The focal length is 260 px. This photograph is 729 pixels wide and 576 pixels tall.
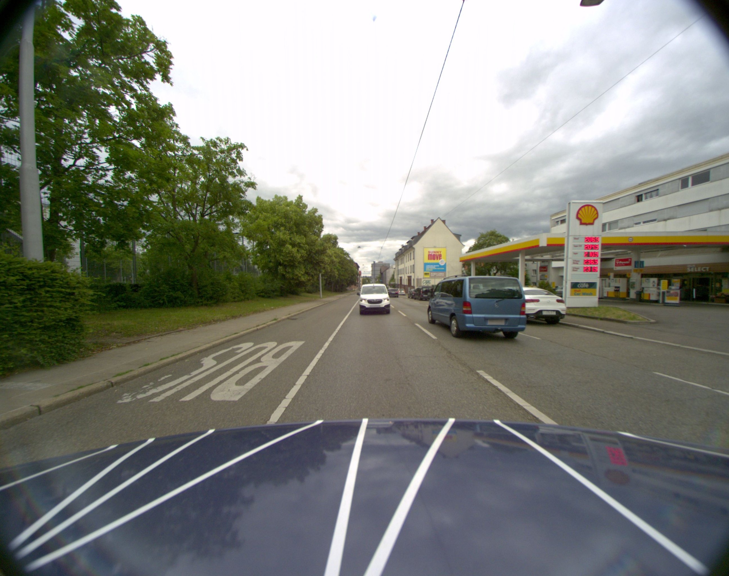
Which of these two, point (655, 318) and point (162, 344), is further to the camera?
point (655, 318)

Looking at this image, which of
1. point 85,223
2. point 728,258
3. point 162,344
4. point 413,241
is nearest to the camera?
point 162,344

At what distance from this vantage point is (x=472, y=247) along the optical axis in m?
59.3

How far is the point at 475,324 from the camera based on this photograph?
20.6 feet

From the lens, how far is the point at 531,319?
6.08 meters

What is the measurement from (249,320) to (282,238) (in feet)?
43.9

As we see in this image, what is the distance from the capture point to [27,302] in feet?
14.8

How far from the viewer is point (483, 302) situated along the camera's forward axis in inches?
241

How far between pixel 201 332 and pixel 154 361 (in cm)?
372

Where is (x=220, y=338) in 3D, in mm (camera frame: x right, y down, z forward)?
(-4785, 1564, 8453)

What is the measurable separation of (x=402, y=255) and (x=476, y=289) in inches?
2774

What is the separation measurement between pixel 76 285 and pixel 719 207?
41628mm

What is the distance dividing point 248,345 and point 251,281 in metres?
14.6

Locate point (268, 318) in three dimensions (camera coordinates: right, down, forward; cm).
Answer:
(-509, 145, 1342)

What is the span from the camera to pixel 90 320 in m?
5.45

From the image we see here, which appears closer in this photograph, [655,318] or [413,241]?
[655,318]

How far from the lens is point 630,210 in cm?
3033

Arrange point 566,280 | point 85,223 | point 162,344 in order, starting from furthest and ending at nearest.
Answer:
1. point 566,280
2. point 85,223
3. point 162,344

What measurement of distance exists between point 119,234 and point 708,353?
18971 mm

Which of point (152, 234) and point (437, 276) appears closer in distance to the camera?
point (152, 234)

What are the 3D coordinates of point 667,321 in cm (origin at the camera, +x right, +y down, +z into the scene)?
(1273, 130, 1081)

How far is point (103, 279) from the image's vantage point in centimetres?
1119

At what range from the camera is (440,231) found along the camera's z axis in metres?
56.0
